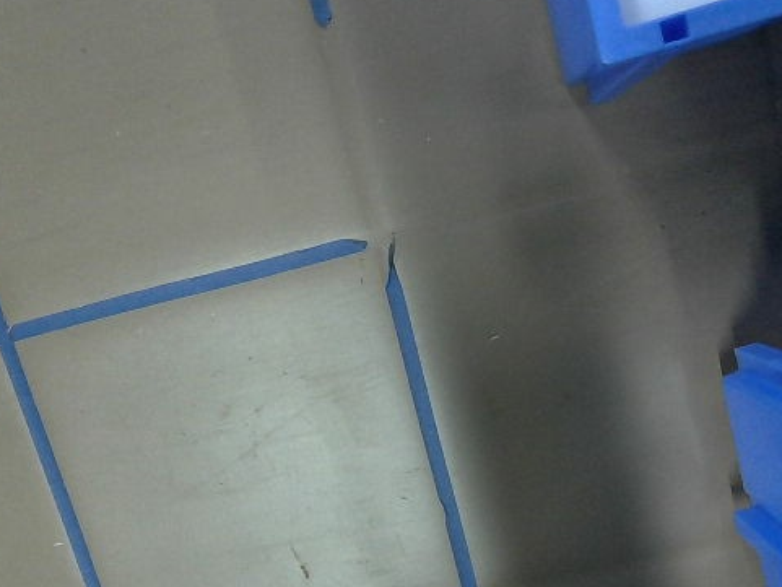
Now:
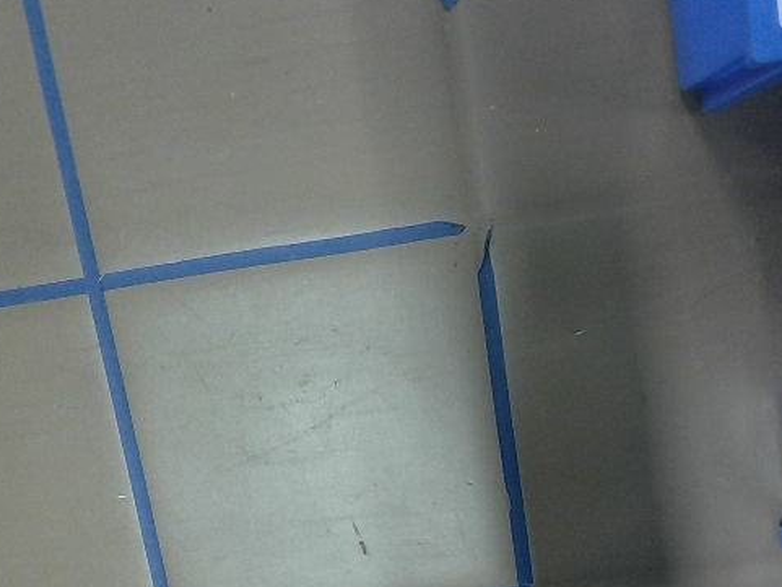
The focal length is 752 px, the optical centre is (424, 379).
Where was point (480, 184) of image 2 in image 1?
[377, 198]
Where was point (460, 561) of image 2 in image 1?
[403, 575]
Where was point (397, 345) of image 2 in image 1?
[314, 367]
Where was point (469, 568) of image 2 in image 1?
[412, 581]
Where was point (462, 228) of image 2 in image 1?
[364, 244]
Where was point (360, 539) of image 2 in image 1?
[300, 563]
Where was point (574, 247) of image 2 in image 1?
[479, 253]
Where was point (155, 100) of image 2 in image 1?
[40, 145]
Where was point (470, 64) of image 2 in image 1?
[353, 78]
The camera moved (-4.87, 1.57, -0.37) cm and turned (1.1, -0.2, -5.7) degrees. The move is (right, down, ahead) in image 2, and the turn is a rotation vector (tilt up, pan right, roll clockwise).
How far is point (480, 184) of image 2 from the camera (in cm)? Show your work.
In image 1: (377, 198)
Lens distortion: small
Without the rotation = (377, 198) rotated by (-1.1, 0.2, 5.7) degrees = (397, 210)
Shift in x = 397 - 480 = -83 px
Pixels from centre = 397 - 424 = -27 px
Depth = (focal length · move right - pixels from centre · move ahead) / shift = (752 · (-4.87) - (-27) · (-0.37)) / (-83) = (-3662.24 - 9.99) / (-83) = -3672.23 / (-83) = 44.2 cm
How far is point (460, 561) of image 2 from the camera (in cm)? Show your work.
In image 1: (403, 575)
Lens distortion: small
Without the rotation = (403, 575) rotated by (-1.1, 0.2, 5.7) degrees = (385, 587)
Shift in x = 385 - 460 = -75 px
Pixels from centre = 385 - 424 = -39 px
Depth = (focal length · move right - pixels from centre · move ahead) / shift = (752 · (-4.87) - (-39) · (-0.37)) / (-75) = (-3662.24 - 14.43) / (-75) = -3676.67 / (-75) = 49.0 cm
